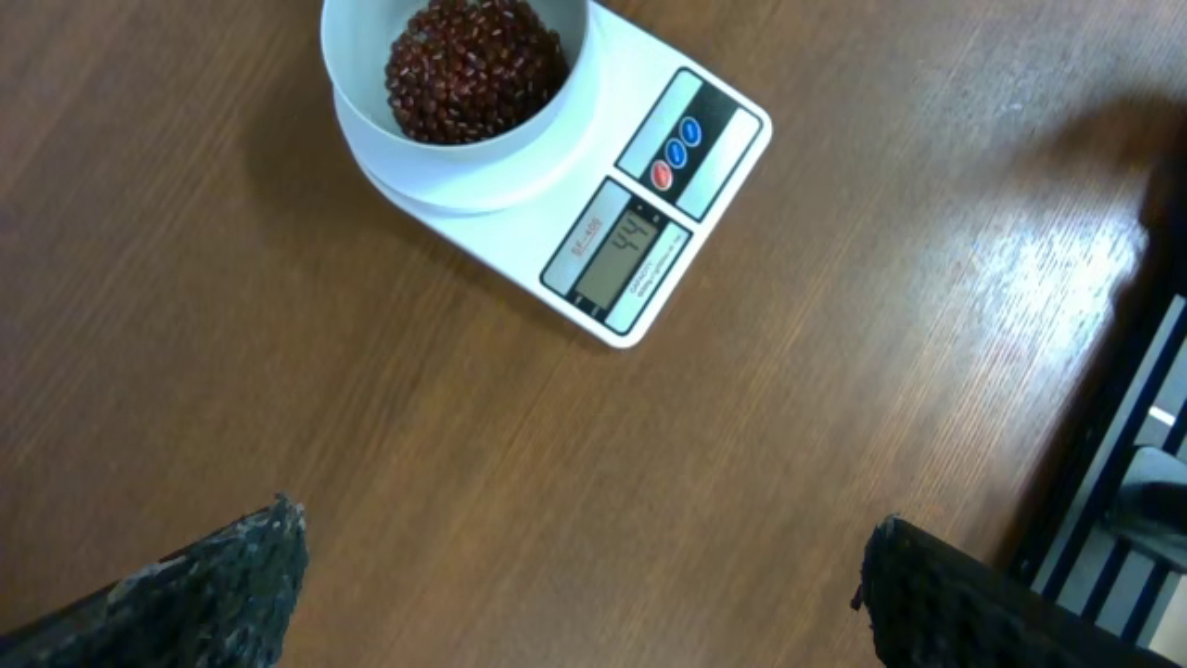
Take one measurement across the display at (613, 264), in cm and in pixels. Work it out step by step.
Real size ≈ 5.0 cm
Edges: (591, 299), (642, 220)
Apparent size = √((642 - 591)² + (299 - 220)²) = 94 px
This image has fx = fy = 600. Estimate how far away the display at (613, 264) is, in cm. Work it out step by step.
Distance from the camera = focal length × real size / apparent size = 600 × 5.0 / 94 = 31.9 cm
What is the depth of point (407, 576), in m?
0.322
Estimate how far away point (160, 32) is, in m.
0.364
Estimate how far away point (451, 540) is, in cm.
32.4
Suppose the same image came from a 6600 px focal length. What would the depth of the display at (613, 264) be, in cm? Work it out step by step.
Distance from the camera = focal length × real size / apparent size = 6600 × 5.0 / 94 = 351.1 cm
